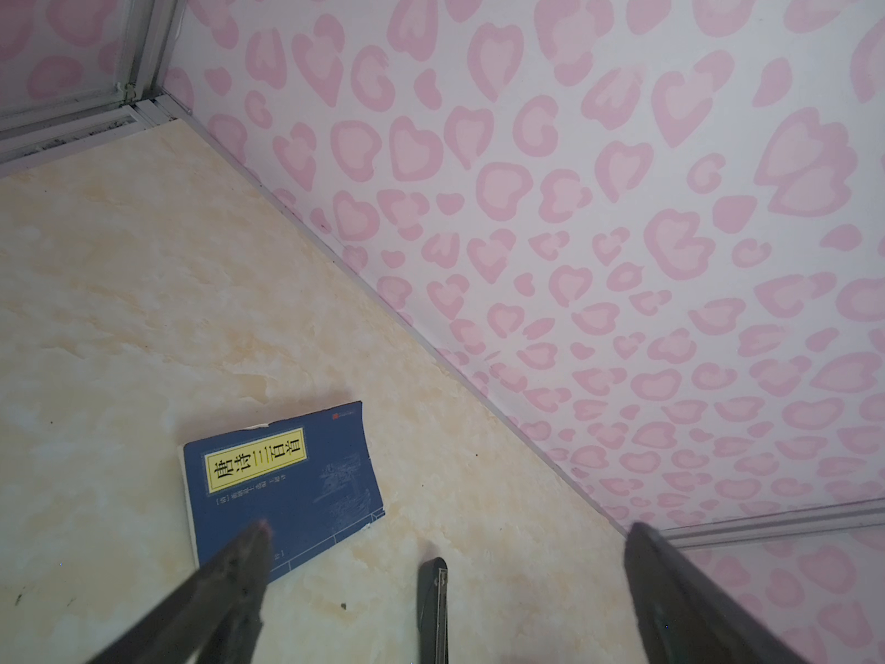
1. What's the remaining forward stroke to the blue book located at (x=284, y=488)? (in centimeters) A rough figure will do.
20
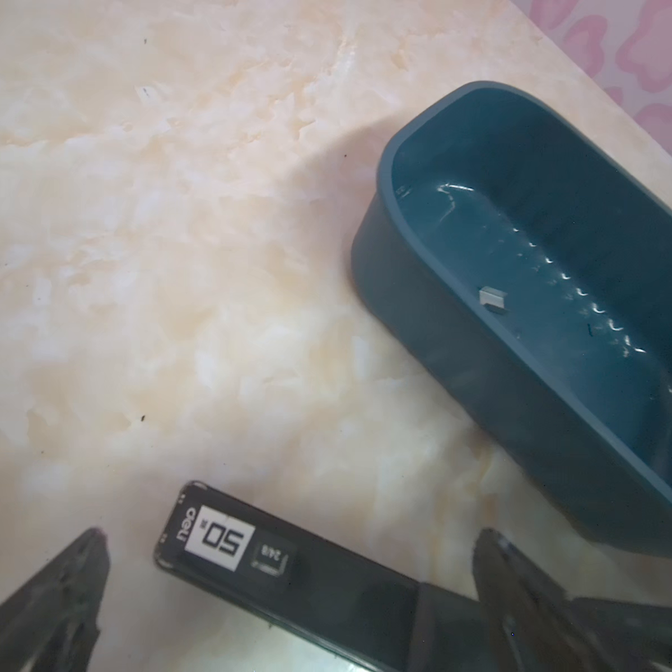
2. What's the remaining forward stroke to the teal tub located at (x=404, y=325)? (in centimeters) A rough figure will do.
12
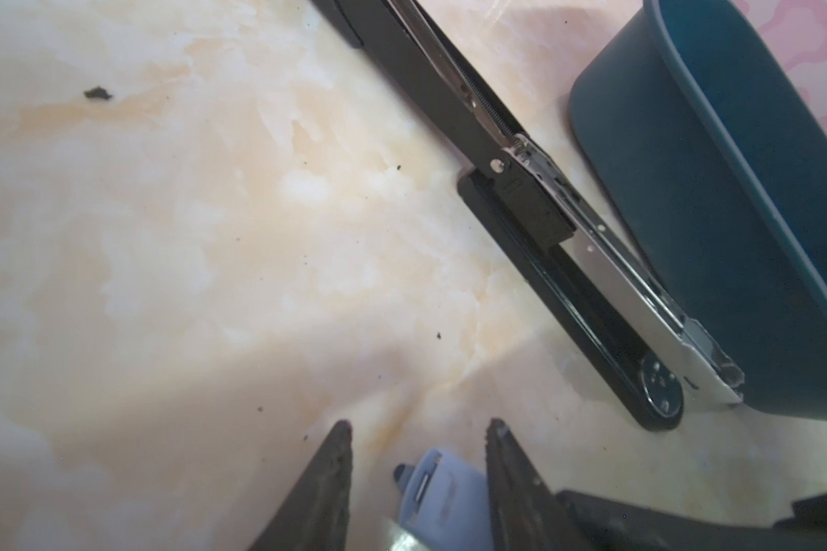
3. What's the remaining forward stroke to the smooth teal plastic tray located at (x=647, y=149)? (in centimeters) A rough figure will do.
12
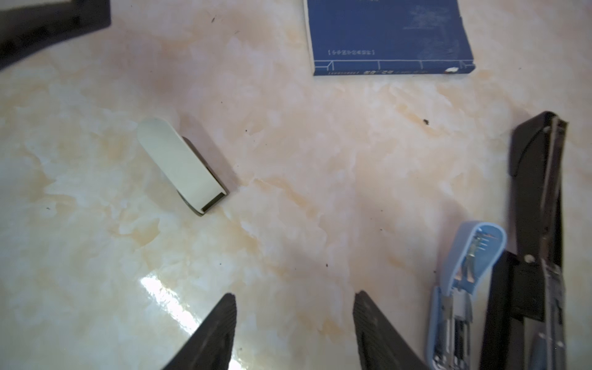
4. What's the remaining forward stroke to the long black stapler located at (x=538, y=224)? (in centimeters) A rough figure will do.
8
